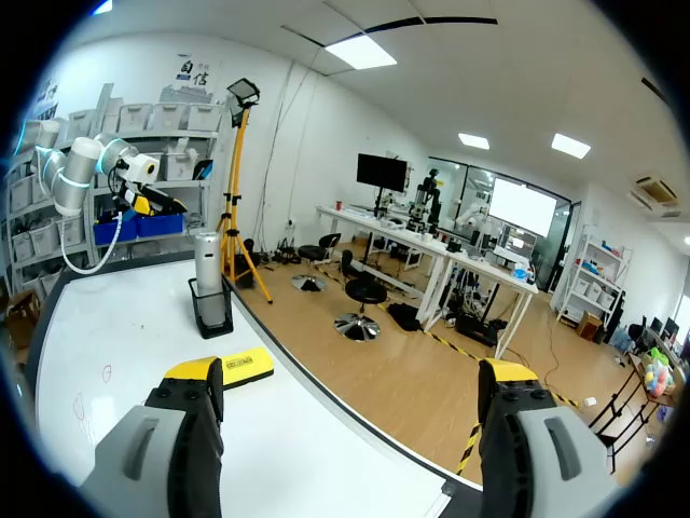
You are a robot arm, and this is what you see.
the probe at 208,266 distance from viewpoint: 0.36 meters
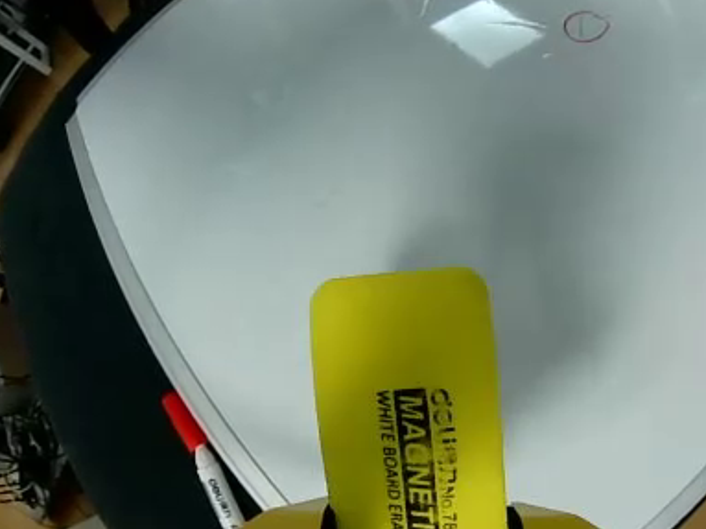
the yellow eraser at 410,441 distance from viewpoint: 0.09 meters
